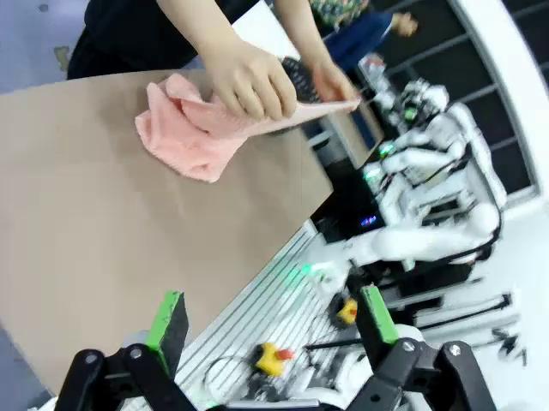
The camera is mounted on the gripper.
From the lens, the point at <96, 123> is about 55cm away.
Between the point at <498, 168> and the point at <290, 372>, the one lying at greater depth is the point at <498, 168>.
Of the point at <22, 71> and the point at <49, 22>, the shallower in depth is the point at <22, 71>.
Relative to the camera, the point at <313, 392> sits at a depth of 86cm.
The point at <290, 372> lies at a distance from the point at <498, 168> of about 482cm.
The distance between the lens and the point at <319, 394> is 86cm.
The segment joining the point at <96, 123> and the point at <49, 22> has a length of 163cm.
